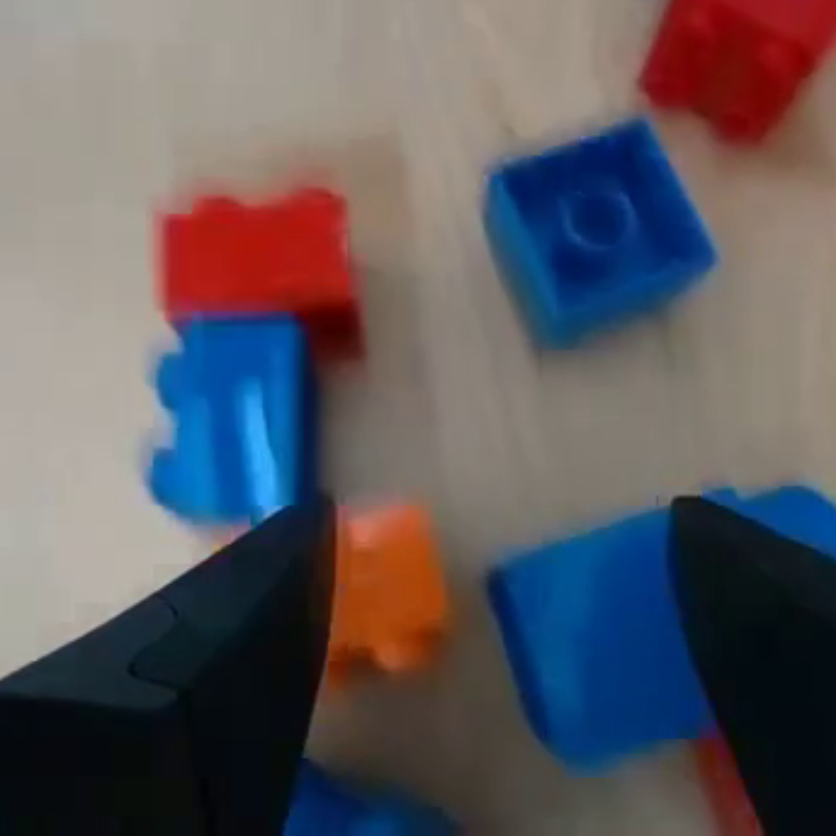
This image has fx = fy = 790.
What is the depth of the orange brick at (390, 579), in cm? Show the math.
Actual size ~ 2.6 cm
Edges: (390, 504), (390, 674)
Apparent size = 674 - 504 = 170 px
Distance from the camera = focal length * actual size / apparent size = 790 * 2.6 / 170 = 12.1 cm
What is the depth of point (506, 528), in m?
0.149
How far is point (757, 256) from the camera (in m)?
0.163
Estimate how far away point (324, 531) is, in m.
0.096
